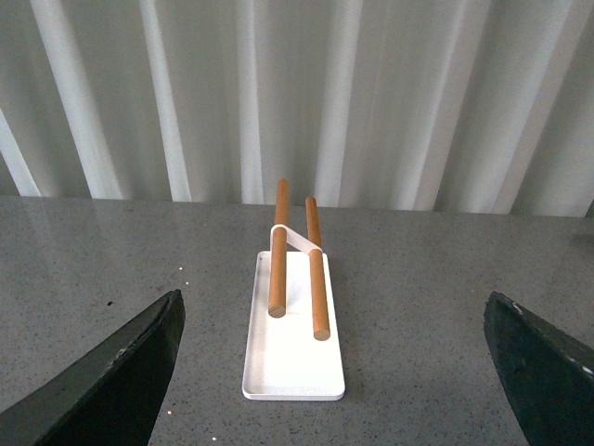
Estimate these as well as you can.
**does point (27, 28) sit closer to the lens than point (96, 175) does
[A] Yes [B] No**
[A]

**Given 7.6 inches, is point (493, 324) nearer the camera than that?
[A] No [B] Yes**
[B]

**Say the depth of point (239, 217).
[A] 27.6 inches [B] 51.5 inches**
[A]

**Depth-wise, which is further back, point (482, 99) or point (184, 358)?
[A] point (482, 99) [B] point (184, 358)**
[A]

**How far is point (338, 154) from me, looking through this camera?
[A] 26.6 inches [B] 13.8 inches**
[A]

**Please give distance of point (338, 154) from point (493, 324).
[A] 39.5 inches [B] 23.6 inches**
[B]

